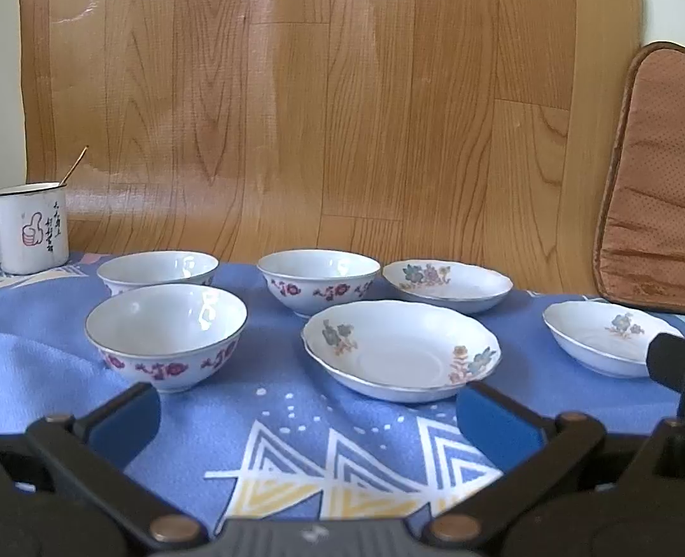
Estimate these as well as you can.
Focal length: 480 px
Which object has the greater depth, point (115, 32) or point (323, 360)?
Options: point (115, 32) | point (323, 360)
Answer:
point (115, 32)
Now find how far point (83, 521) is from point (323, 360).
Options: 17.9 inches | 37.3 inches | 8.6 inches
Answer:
8.6 inches
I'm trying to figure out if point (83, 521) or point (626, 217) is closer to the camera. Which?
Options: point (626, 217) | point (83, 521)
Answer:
point (83, 521)
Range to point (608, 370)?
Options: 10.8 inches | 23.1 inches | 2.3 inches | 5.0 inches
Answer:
10.8 inches
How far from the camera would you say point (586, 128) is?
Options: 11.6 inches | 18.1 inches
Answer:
18.1 inches
